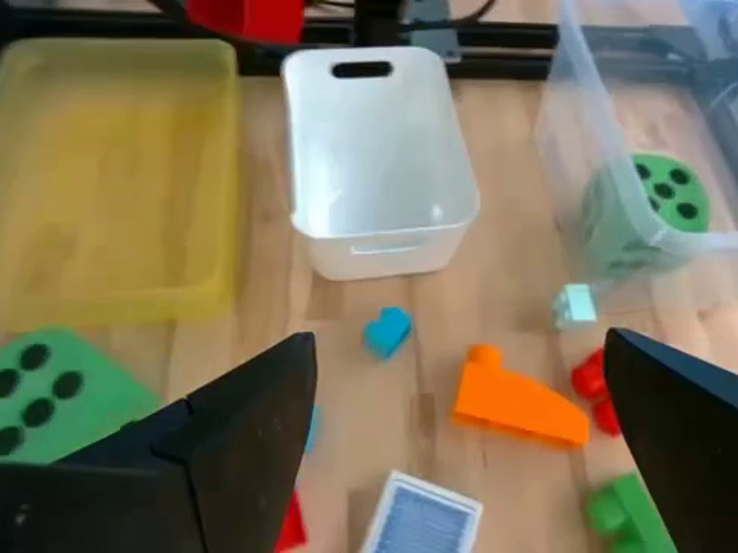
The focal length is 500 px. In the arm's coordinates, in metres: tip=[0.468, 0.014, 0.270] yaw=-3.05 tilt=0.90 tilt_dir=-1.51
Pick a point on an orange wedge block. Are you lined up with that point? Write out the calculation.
Orange wedge block: pixel (508, 404)
Going straight down, the gripper lands at: (424, 500)
Offset right in the image ≈ 0.058 m
Offset up in the image ≈ 0.062 m
Image right, in the arm's axes = (cos(yaw), sin(yaw)) = (cos(-3.05), sin(-3.05)) = (-0.996, -0.091)
Image up, in the arm's axes = (-sin(yaw), cos(yaw)) = (0.091, -0.996)
Move = offset right × image right + offset up × image up = 0.058 × (-0.996, -0.091) + 0.062 × (0.091, -0.996) = (-0.052, -0.067) m
Goal = tip + move = (0.468, 0.014) + (-0.052, -0.067) = (0.416, -0.053) m
Distance to move = √((-0.052)² + (-0.067)²) = 0.085 m
Lined up (within 0.02 m)? 0.085 ≥ 0.02, so no
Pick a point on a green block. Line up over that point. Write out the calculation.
Green block: pixel (49, 397)
Going straight down, the gripper lands at: (424, 500)
Offset right in the image ≈ -0.216 m
Offset up in the image ≈ 0.043 m
Image right, in the arm's axes = (cos(yaw), sin(yaw)) = (cos(-3.05), sin(-3.05)) = (-0.996, -0.091)
Image up, in the arm's axes = (-sin(yaw), cos(yaw)) = (0.091, -0.996)
Move = offset right × image right + offset up × image up = -0.216 × (-0.996, -0.091) + 0.043 × (0.091, -0.996) = (0.219, -0.023) m
Goal = tip + move = (0.468, 0.014) + (0.219, -0.023) = (0.687, -0.009) m
Distance to move = √(0.219² + (-0.023)²) = 0.220 m
Already lined up (within 0.02 m)? 0.220 ≥ 0.02, so no
